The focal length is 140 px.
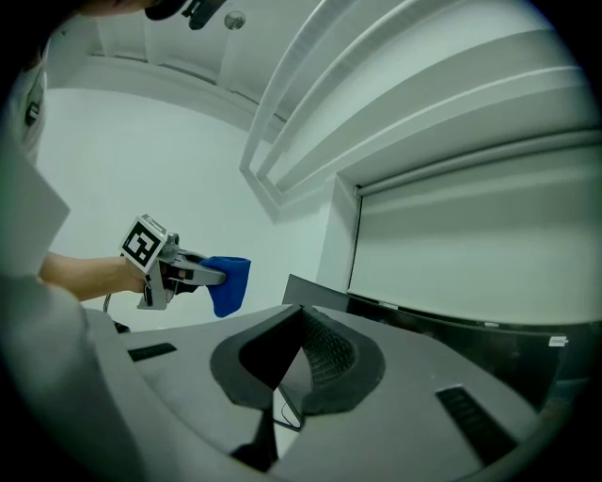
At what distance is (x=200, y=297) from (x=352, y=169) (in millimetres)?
1428

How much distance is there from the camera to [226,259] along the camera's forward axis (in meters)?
0.260

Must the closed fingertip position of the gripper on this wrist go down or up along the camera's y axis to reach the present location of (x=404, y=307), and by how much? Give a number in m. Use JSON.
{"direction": "down", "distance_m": 0.222}

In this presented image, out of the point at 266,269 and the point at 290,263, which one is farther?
the point at 266,269

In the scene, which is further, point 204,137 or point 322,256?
point 204,137

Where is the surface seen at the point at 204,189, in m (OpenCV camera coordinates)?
(-0.869, -0.421, 1.090)

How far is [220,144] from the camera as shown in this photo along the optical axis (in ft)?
3.916

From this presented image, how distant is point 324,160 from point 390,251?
745mm

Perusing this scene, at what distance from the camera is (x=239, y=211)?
1262mm

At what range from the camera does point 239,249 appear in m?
1.205

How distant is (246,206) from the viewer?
1.314 metres

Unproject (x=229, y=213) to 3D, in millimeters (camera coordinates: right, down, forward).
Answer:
(-659, -214, 1192)

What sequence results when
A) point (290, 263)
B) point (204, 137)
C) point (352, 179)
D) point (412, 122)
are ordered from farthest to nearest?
point (204, 137)
point (290, 263)
point (352, 179)
point (412, 122)

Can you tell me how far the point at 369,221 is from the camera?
2.426 ft

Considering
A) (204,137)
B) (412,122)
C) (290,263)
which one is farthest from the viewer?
(204,137)

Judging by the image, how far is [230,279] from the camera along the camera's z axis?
261 mm

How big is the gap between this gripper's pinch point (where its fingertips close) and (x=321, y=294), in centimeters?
25.5

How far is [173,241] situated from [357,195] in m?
0.884

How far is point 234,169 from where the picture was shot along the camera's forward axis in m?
1.250

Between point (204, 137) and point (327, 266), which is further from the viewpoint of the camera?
point (204, 137)

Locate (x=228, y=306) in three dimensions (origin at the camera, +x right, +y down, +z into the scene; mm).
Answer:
(-157, 147, 264)

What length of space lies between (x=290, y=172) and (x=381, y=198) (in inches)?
32.02

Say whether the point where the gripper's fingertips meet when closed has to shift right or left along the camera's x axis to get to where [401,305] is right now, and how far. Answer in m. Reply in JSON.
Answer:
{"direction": "right", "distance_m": 0.401}

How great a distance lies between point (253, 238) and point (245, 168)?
70.7 centimetres

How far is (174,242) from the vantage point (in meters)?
0.210

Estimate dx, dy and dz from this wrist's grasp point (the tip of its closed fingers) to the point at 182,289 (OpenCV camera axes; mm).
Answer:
(-234, 53, 122)

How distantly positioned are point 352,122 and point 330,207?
0.484m
